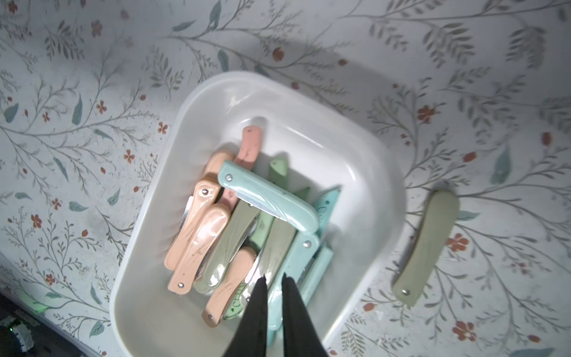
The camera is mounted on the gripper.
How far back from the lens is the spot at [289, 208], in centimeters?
17 centimeters
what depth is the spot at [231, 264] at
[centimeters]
19 centimeters
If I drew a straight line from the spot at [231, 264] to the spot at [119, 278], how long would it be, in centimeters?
9 centimeters
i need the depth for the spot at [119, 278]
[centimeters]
17 centimeters
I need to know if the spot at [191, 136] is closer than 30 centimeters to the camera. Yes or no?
Yes
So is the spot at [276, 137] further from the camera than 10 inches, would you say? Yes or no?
No
